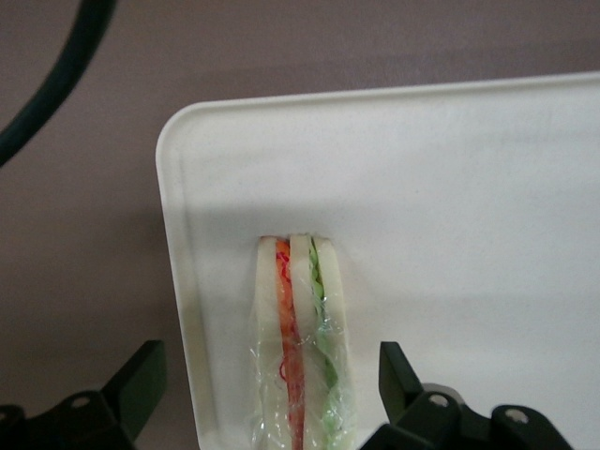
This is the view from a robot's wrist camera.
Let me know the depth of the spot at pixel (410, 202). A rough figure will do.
23 centimeters
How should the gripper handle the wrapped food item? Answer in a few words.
Grip gently, without squashing it.
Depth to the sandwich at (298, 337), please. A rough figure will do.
20 centimeters
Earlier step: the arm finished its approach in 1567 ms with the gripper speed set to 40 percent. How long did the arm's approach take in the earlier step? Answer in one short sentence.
The approach took 1567 ms.
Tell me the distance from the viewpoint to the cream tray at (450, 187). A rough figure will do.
22 centimeters
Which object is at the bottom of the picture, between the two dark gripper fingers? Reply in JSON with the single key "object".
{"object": "sandwich"}
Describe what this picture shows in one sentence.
A sandwich in clear plastic wrap lies on a white tray on a brownish surface, with two black gripper fingers at the bottom and part of a dark curved object at the top left.
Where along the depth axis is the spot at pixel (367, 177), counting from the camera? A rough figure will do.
22 centimeters
